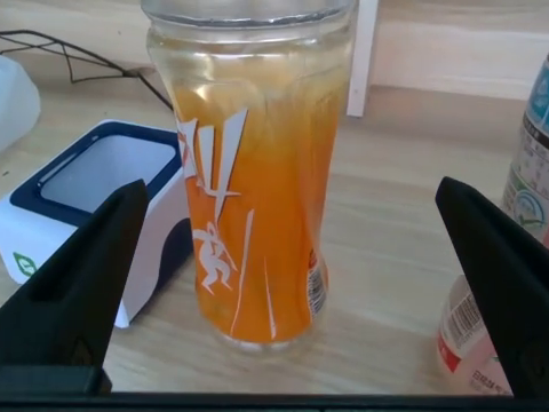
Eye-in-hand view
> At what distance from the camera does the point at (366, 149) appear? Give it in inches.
14.7 inches
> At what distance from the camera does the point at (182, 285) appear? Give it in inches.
9.3 inches
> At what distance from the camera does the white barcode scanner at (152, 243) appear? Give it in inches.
8.1 inches
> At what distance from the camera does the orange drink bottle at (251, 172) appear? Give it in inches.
5.1 inches
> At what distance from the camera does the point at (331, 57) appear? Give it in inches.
4.6 inches
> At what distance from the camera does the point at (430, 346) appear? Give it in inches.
8.2 inches
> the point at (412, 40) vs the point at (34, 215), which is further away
the point at (412, 40)
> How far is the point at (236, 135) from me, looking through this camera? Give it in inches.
4.8 inches
